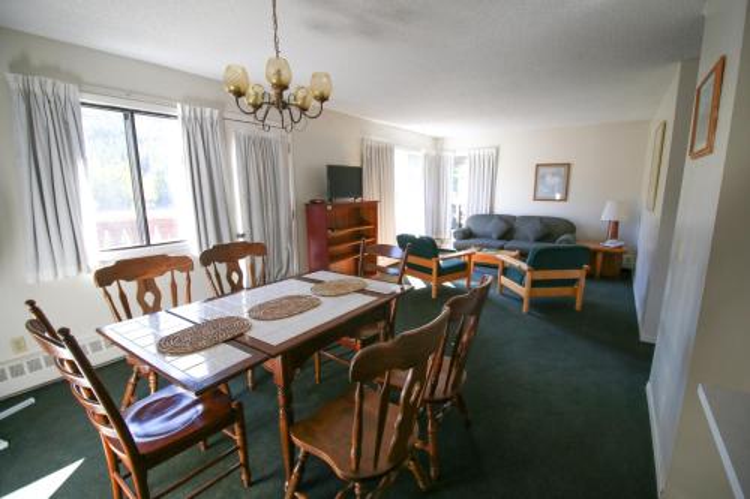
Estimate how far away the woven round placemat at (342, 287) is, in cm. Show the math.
Endpoints: (311, 291), (366, 284)
Physical size: about 34.3 cm
Size in pixels = sqrt((366 - 311)^2 + (291 - 284)^2) = 55 px
Focal length: about 330 px
Distance from the camera = focal length * physical size / size in pixels = 330 * 34.3 / 55 = 205.8 cm
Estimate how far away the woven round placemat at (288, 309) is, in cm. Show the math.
Endpoints: (248, 317), (319, 298)
Physical size: about 38.6 cm
Size in pixels = sqrt((319 - 248)^2 + (317 - 298)^2) = 73 px
Distance from the camera = focal length * physical size / size in pixels = 330 * 38.6 / 73 = 174.5 cm
